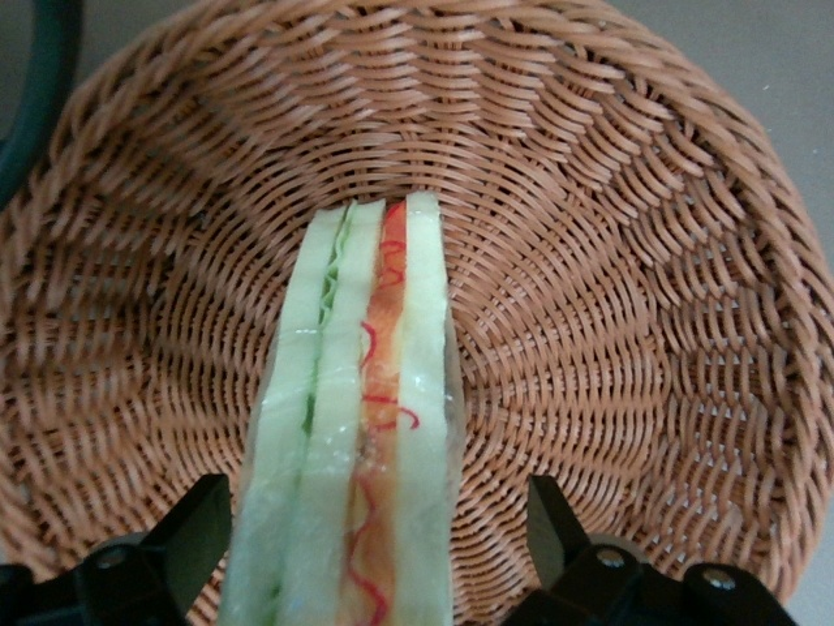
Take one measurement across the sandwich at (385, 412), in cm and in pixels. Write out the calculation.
Physical size ≈ 5.7 cm
Endpoints: (256, 404), (463, 417)
Apparent size = √((463 - 256)² + (417 - 404)²) = 207 px
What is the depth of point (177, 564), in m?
0.12
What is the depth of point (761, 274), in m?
0.16
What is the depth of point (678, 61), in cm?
14.9
